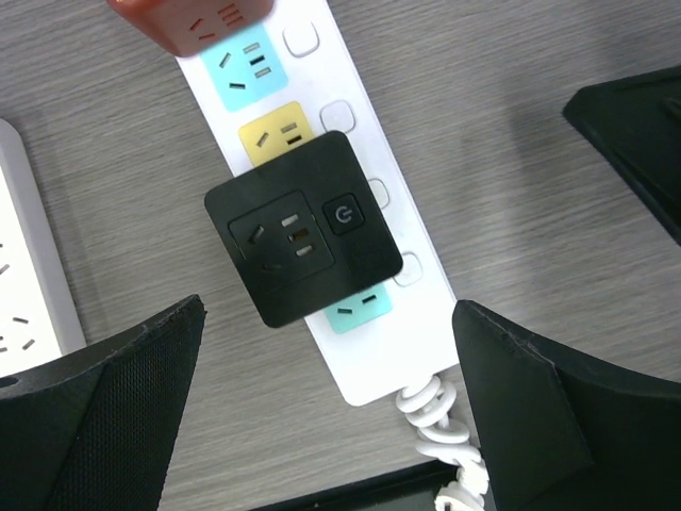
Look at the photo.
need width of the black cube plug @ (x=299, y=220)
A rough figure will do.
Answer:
About 0.06 metres.
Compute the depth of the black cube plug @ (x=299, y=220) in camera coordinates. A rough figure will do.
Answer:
About 0.15 metres.
